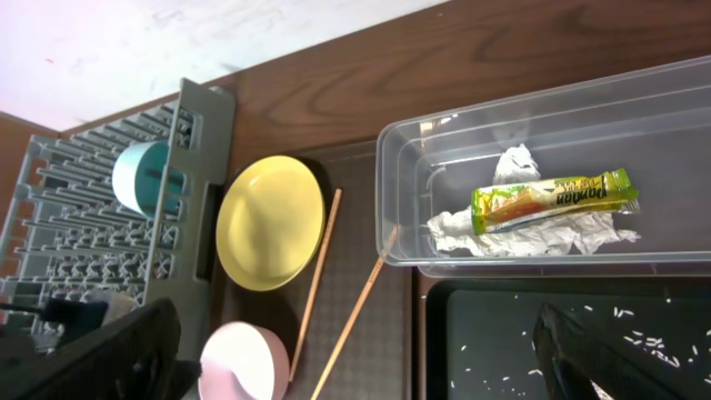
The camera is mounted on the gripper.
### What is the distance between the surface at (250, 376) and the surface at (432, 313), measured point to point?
Around 25.4 cm.

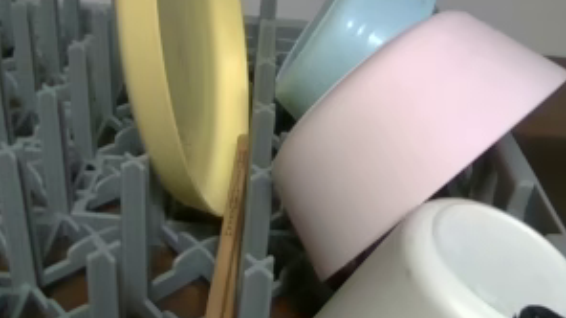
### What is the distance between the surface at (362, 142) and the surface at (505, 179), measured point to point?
Around 9.9 cm.

